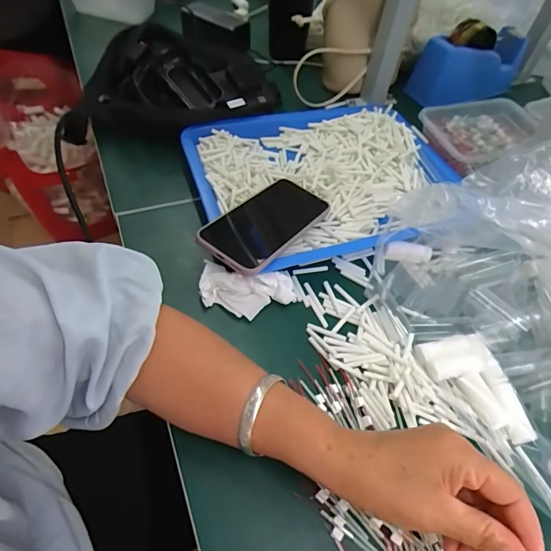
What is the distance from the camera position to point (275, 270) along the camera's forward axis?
0.402 meters

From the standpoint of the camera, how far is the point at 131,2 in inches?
25.45

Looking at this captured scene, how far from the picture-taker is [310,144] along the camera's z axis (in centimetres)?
54.0

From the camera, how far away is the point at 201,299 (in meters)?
0.396

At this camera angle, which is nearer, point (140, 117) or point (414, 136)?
point (140, 117)

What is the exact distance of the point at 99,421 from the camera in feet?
1.039

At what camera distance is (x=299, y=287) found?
41.9 cm

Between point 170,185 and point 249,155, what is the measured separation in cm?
10.5

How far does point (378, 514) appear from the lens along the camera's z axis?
0.241 m

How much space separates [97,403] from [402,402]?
9.70 inches

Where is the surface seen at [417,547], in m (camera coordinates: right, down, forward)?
(0.102, 0.195, 0.289)

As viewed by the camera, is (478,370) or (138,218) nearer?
(478,370)

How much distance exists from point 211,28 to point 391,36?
0.265 metres

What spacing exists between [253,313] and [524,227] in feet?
0.832

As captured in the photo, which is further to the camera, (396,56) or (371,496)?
(396,56)

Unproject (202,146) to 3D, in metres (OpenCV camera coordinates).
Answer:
(-0.091, -0.160, 0.498)

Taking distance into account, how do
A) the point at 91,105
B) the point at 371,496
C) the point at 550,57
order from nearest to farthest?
the point at 371,496 → the point at 91,105 → the point at 550,57

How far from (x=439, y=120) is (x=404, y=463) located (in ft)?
1.535

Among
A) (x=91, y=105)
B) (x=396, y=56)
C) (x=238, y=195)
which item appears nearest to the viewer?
(x=238, y=195)

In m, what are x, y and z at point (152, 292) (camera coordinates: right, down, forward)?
(-0.092, 0.013, 0.300)

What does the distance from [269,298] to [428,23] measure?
0.618m

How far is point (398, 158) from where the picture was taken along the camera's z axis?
53.1 centimetres

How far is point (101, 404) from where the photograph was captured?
29.8 cm
